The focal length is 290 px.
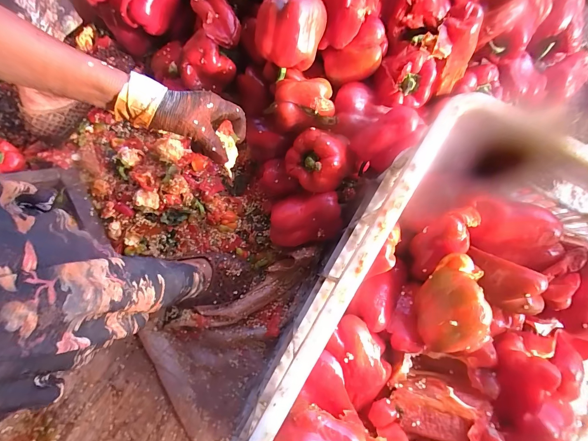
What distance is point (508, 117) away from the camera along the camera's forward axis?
10.91 inches

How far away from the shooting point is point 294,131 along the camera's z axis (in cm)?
48.2

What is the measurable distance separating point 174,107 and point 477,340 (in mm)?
432

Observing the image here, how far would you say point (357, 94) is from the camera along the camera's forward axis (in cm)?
46.5

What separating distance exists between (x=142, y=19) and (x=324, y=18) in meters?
0.329

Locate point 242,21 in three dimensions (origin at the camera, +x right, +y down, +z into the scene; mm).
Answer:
(-88, -345, 506)

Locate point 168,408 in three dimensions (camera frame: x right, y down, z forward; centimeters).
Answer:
(-21.5, 32.1, 50.4)

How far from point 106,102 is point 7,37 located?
91 millimetres

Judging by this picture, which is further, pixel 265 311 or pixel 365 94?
pixel 265 311

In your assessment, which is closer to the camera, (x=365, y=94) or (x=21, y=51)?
(x=21, y=51)

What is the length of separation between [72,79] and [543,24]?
782 mm

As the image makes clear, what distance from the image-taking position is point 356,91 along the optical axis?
466mm

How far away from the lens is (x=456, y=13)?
0.448 meters

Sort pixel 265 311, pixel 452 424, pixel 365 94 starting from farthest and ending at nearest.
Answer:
pixel 265 311
pixel 365 94
pixel 452 424

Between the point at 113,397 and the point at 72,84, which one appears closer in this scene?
the point at 72,84

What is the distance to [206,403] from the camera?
1.664 feet

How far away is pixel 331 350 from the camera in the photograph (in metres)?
0.345

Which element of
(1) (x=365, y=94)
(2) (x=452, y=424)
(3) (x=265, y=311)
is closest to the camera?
(2) (x=452, y=424)

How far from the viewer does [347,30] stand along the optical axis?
42.0cm

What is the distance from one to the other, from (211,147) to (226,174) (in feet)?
0.656

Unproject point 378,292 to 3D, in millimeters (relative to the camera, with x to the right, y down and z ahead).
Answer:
(104, 88, 360)

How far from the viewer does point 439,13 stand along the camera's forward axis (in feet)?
1.428

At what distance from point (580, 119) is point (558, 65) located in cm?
12.2
